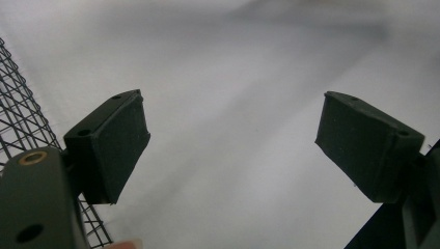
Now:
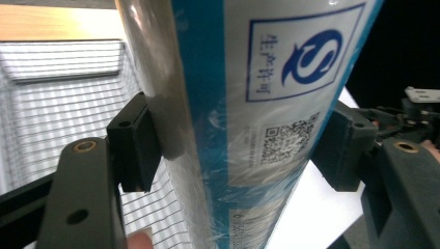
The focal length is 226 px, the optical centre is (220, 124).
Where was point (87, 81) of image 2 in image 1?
out of view
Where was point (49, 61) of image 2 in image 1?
out of view
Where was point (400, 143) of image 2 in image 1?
moved
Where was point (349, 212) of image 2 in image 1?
out of view
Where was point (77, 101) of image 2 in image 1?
out of view
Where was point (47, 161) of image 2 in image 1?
out of view
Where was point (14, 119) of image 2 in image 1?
out of view
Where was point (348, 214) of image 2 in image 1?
out of view
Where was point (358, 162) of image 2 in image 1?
on the gripper
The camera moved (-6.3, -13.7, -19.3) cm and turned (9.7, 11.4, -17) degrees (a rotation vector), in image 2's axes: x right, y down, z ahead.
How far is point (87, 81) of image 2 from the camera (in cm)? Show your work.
Same point in image 1: out of view, so can't triangulate
Depth by eye ~ 36.6 cm
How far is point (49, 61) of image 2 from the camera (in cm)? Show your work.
Same point in image 1: out of view, so can't triangulate
Depth by eye ~ 33.7 cm
